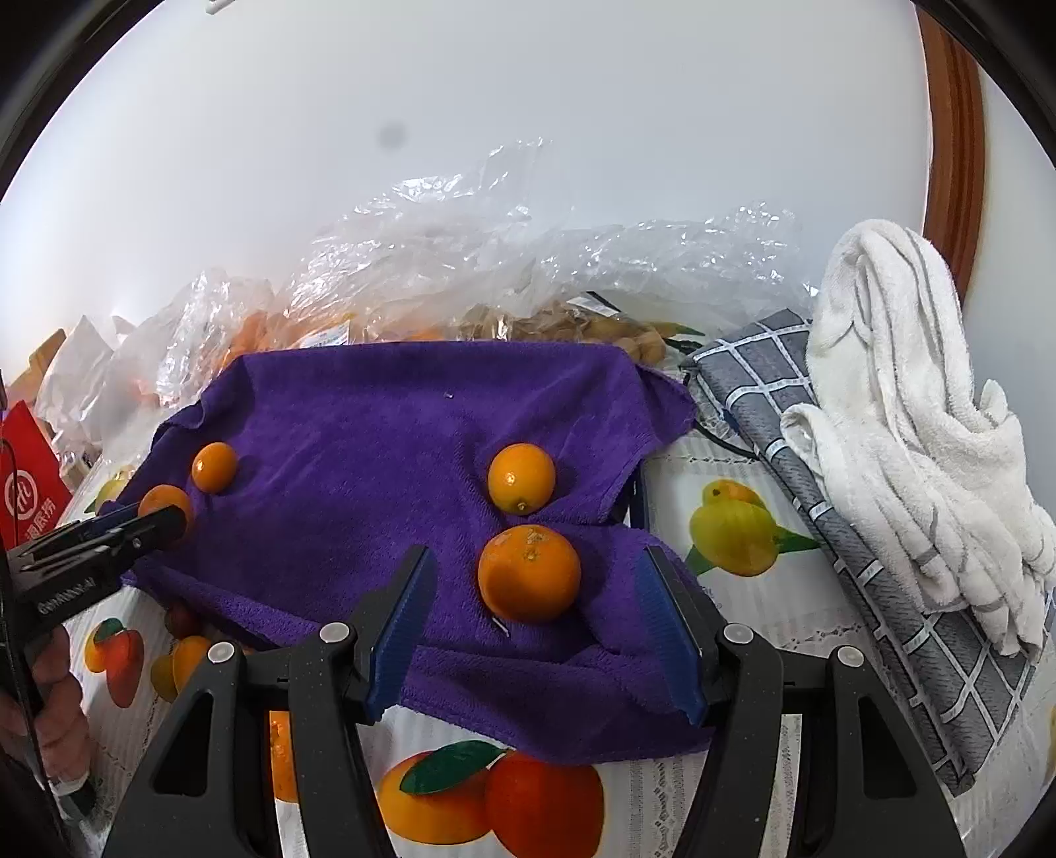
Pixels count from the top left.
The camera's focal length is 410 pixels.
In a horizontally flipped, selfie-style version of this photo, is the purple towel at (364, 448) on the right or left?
right

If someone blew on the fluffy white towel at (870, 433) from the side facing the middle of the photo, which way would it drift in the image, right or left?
right

